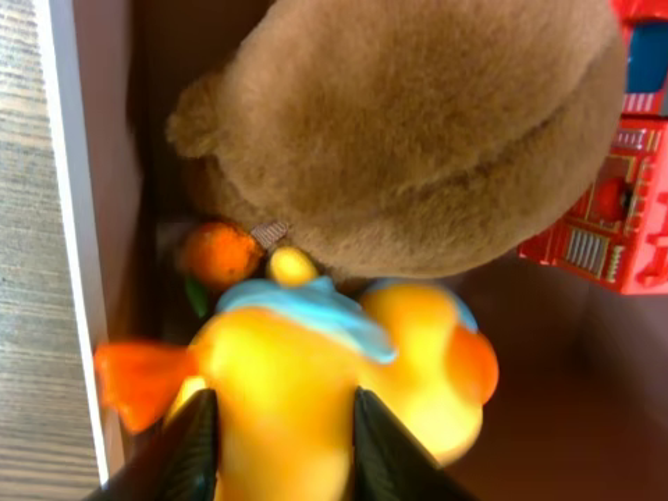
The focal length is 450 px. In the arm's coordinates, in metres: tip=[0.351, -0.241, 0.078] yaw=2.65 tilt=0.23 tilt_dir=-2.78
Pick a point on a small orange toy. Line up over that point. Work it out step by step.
Small orange toy: pixel (224, 252)
Spot straight below the gripper: (284, 411)
Gap right in the picture ≈ -0.011 m
Gap up in the picture ≈ 0.021 m
Picture right, in the arm's axes = (cos(yaw), sin(yaw)) = (cos(2.65), sin(2.65)) = (-0.882, 0.472)
Picture up, in the arm's axes = (-sin(yaw), cos(yaw)) = (-0.472, -0.882)
Move = gap right * picture right + gap up * picture up = -0.011 * (-0.882, 0.472) + 0.021 * (-0.472, -0.882) = (0.000, -0.024) m
New position = tip + move = (0.351, -0.241) + (0.000, -0.024) = (0.351, -0.265) m
Distance to move = sqrt(0.000^2 + (-0.024)^2) = 0.024 m
Lined up before moving (within 0.02 m)? 0.024 >= 0.02, so no
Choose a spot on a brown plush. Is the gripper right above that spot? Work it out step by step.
Brown plush: pixel (397, 127)
Spot straight below the gripper: (284, 411)
Gap right in the picture ≈ 0.028 m
Gap up in the picture ≈ 0.058 m
Picture right, in the arm's axes = (cos(yaw), sin(yaw)) = (cos(2.65), sin(2.65)) = (-0.882, 0.472)
Picture up, in the arm's axes = (-sin(yaw), cos(yaw)) = (-0.472, -0.882)
Move = gap right * picture right + gap up * picture up = 0.028 * (-0.882, 0.472) + 0.058 * (-0.472, -0.882) = (-0.052, -0.038) m
New position = tip + move = (0.351, -0.241) + (-0.052, -0.038) = (0.299, -0.279) m
Distance to move = sqrt((-0.052)^2 + (-0.038)^2) = 0.064 m
Lined up (within 0.02 m)? 0.064 >= 0.02, so no
